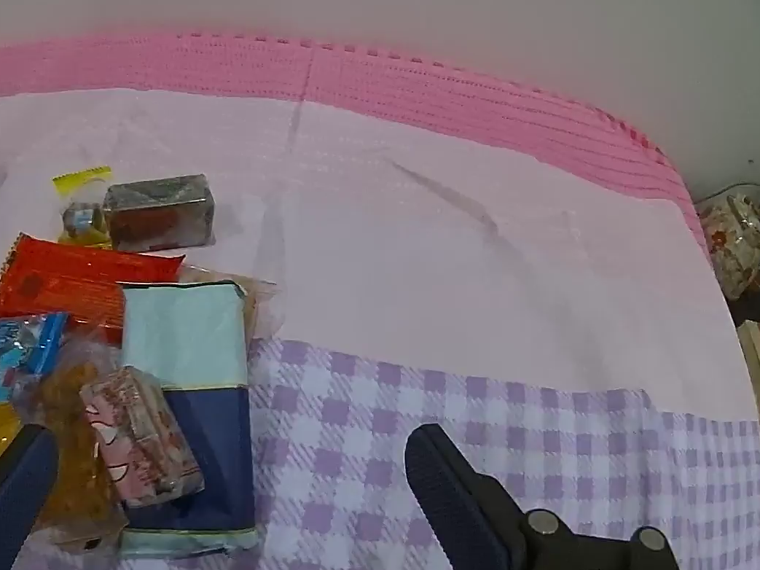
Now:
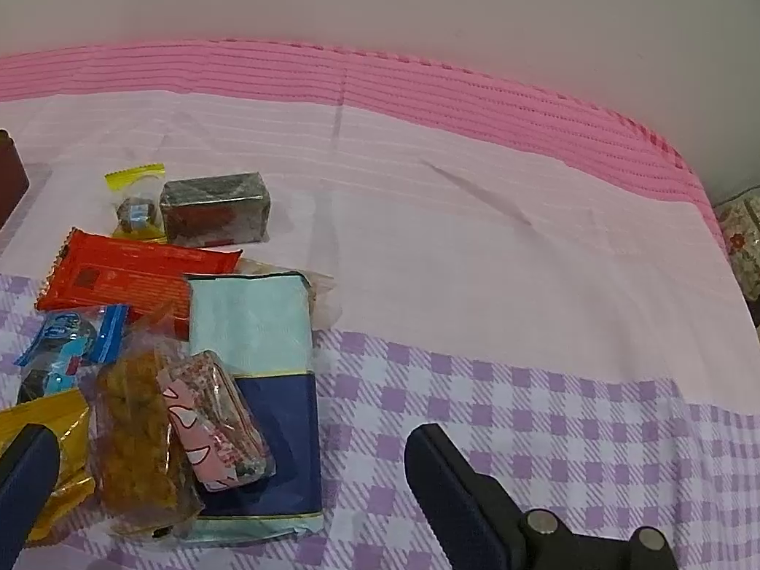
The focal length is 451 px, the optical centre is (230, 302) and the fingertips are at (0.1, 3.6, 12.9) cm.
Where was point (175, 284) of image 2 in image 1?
[115, 292]
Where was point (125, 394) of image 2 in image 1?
[60, 406]
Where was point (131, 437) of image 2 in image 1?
[63, 449]
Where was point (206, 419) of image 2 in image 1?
[125, 436]
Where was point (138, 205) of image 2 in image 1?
[83, 210]
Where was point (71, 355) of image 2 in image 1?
[7, 366]
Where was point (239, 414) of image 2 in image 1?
[158, 432]
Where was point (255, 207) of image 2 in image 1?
[198, 210]
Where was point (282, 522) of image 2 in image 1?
[211, 537]
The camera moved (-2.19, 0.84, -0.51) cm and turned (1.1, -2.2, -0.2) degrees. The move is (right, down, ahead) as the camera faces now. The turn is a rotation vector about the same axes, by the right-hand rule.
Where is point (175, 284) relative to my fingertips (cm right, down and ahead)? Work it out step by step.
Same point in image 1: (115, 292)
Lens distortion: small
Without the rotation = (115, 292) rotated by (-1.1, 2.2, 0.2) degrees = (133, 300)
Parallax in x = 133 - 175 = -42 px
Pixels from centre = 133 - 230 = -97 px
Depth = (focal length * move right - pixels from centre * move ahead) / parallax = (451 * (-2.19) - (-97) * (-0.51)) / (-42) = (-987.69 - 49.47) / (-42) = -1037.16 / (-42) = 24.7 cm
Right of the camera = (x - centre x) * depth / focal length = (175 - 230) * 24.7 / 451 = -3.0 cm
Down from the camera = (y - centre y) * depth / focal length = (284 - 302) * 24.7 / 451 = -1.0 cm
Offset = (right, down, depth) - fingertips = (-3.0, -1.0, 24.7) - (0.1, 3.6, 12.9) = (-3.1, -4.6, 11.8) cm
Would closing now pinch that exact spot? no
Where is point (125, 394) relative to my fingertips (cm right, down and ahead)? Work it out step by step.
Same point in image 1: (60, 406)
Lens distortion: too large to triangulate
Depth: about 19.1 cm
Right of the camera: about -4.6 cm
Down from the camera: about 4.1 cm
Offset = (right, down, depth) - fingertips = (-4.6, 4.1, 19.1) - (0.1, 3.6, 12.9) = (-4.7, 0.5, 6.2) cm
Would closing now pinch that exact spot? no
